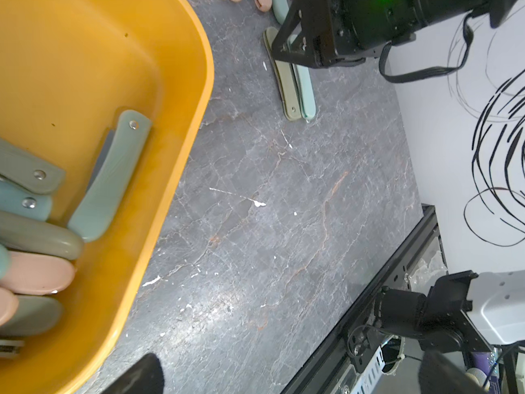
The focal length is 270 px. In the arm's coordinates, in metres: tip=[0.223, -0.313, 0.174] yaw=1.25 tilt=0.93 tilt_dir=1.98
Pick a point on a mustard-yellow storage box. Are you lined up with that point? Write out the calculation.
Mustard-yellow storage box: at (173, 164)
Spot straight below the gripper: (139, 295)
Offset right in the picture ≈ -0.003 m
Offset up in the picture ≈ 0.083 m
Picture right, in the arm's axes = (cos(yaw), sin(yaw)) = (cos(1.25), sin(1.25)) = (0.315, 0.949)
Picture up, in the arm's axes = (-sin(yaw), cos(yaw)) = (-0.949, 0.315)
Move = offset right · picture right + offset up · picture up = -0.003 · (0.315, 0.949) + 0.083 · (-0.949, 0.315) = (-0.080, 0.023) m
Target = tip + move = (0.223, -0.313) + (-0.080, 0.023) = (0.143, -0.290) m
Distance to move = √((-0.080)² + 0.023²) = 0.083 m
Lined up (within 0.02 m)? 0.083 ≥ 0.02, so no
